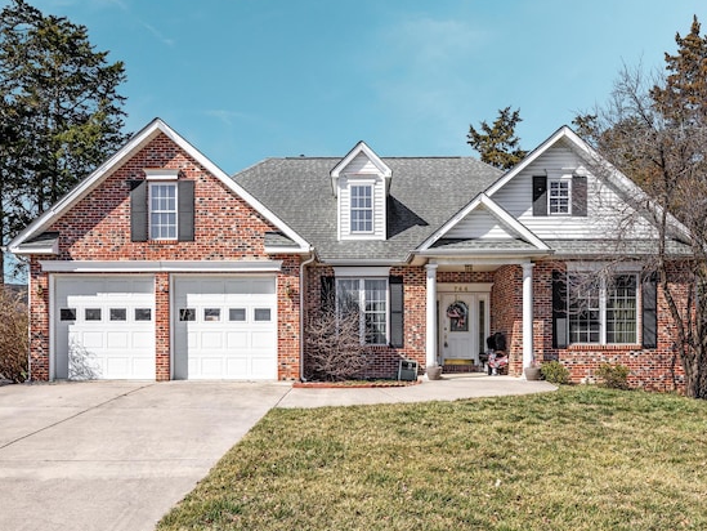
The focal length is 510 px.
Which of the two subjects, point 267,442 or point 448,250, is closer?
point 267,442

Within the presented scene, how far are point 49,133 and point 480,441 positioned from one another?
29.0 metres

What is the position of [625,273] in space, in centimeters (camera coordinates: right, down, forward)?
(770, 24, 1413)

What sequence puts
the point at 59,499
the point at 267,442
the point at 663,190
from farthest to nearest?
1. the point at 663,190
2. the point at 267,442
3. the point at 59,499

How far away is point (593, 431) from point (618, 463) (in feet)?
5.15

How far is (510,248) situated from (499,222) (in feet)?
3.06

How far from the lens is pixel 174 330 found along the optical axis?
13.3 metres

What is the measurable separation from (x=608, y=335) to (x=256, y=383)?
32.1 ft

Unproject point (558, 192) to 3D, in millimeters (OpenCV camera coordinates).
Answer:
(6089, -2159, 14907)

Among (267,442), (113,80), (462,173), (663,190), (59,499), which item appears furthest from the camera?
(113,80)

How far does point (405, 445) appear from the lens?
694 cm

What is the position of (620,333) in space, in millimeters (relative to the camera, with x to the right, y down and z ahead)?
(7558, 1918, 14123)

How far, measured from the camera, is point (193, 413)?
9283 mm

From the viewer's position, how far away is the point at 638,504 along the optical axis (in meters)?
5.02

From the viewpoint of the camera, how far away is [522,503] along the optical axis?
4.98 metres

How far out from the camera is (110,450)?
7.02 m

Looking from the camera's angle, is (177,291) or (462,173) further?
(462,173)

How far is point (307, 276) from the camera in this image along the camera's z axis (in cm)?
1469

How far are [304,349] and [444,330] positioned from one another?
15.9 feet

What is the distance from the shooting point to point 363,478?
18.4 ft

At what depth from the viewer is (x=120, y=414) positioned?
922cm

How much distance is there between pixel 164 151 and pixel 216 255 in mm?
3073

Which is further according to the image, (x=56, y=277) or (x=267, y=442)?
(x=56, y=277)
